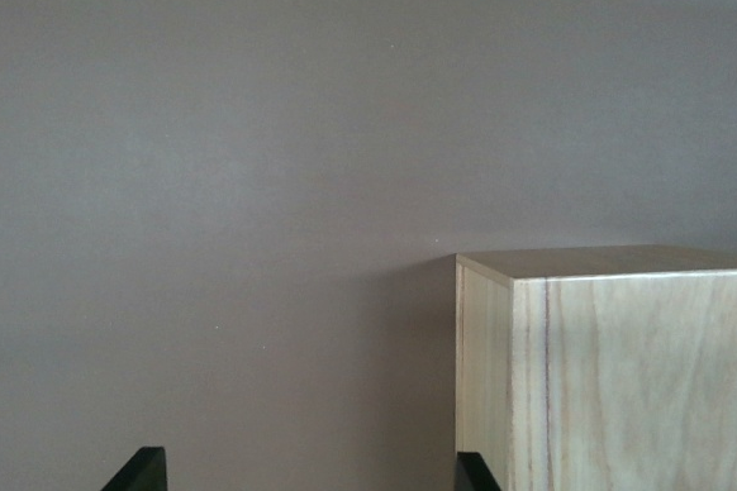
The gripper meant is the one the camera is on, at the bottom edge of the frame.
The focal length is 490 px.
would 10 centimeters of forward travel leave the gripper short of the wooden box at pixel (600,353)
(A) No
(B) Yes
-> B
The wooden box is to the right of the end effector, true?
(A) Yes
(B) No
-> A
